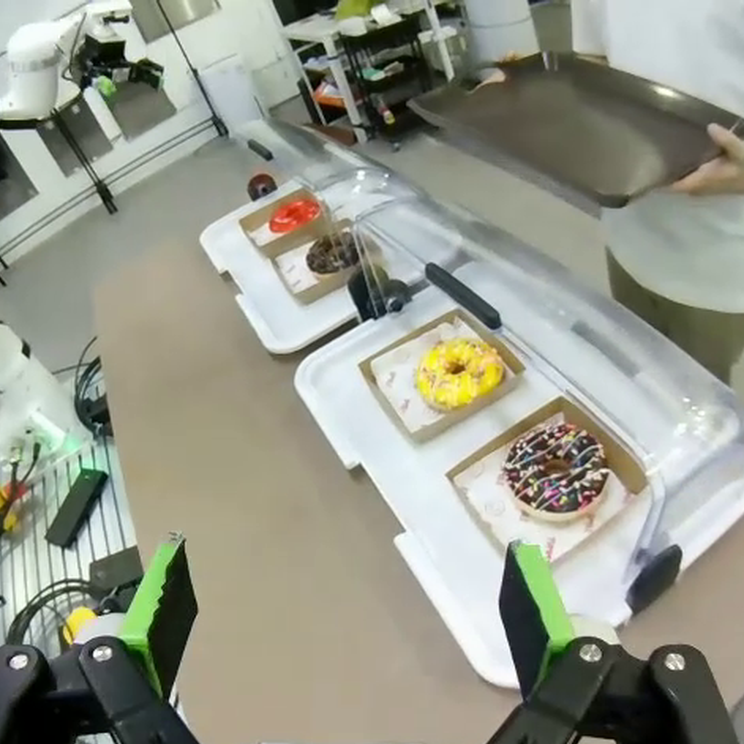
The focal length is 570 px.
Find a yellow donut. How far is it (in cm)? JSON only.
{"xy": [462, 370], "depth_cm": 60.6}
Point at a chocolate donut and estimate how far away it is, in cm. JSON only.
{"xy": [556, 469], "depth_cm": 47.2}
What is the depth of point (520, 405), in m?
0.568
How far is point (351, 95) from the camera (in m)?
3.052
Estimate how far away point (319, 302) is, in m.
0.793
